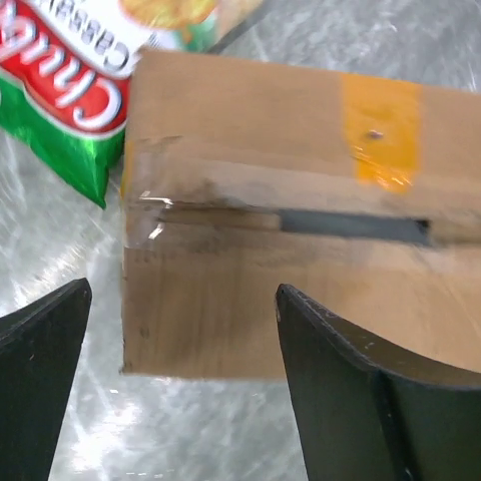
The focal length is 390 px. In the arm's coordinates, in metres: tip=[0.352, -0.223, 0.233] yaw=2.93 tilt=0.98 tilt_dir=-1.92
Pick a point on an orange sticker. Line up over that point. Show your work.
Orange sticker: pixel (382, 122)
Where the gripper would land: (170, 286)
Offset right in the image ≈ 0.113 m
Offset up in the image ≈ 0.088 m
Image right, in the arm's axes = (cos(yaw), sin(yaw)) = (cos(2.93), sin(2.93)) = (-0.978, 0.210)
Image up, in the arm's axes = (-sin(yaw), cos(yaw)) = (-0.210, -0.978)
Move = offset right × image right + offset up × image up = 0.113 × (-0.978, 0.210) + 0.088 × (-0.210, -0.978) = (-0.129, -0.062) m
Goal = tip + move = (0.352, -0.223) + (-0.129, -0.062) = (0.223, -0.285) m
Distance to move = √((-0.129)² + (-0.062)²) = 0.143 m
Lined up to begin with (within 0.02 m)? 0.143 ≥ 0.02, so no
